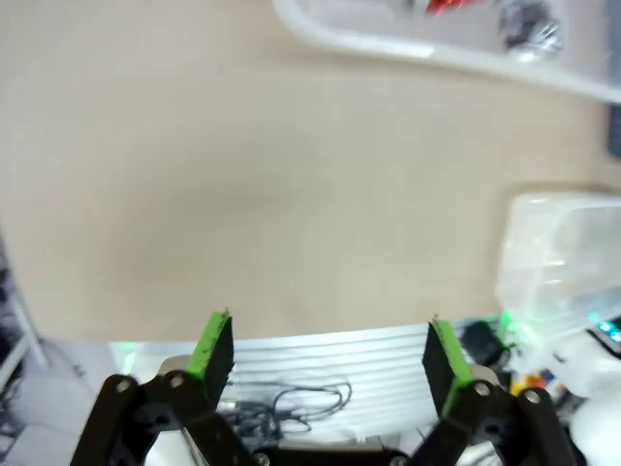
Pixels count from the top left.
Q: What's the camera's distance to the surface at (325, 131)?
A: around 0.365 metres
Q: the camera and the surface at (432, 54) less than 0.8 metres apart?
A: yes
Q: i need the depth for the surface at (363, 200)
A: around 0.402 metres
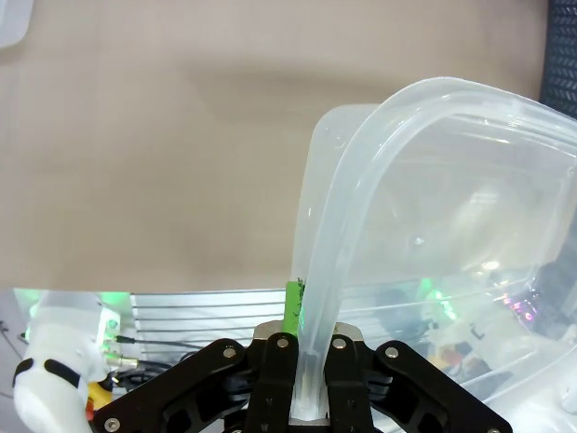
Q: What's the camera's distance to the surface at (107, 47)?
A: around 0.262 metres
Q: the camera and the surface at (341, 50) less than 0.69 metres apart?
A: yes
Q: i need the depth for the surface at (143, 227)
A: around 0.350 metres
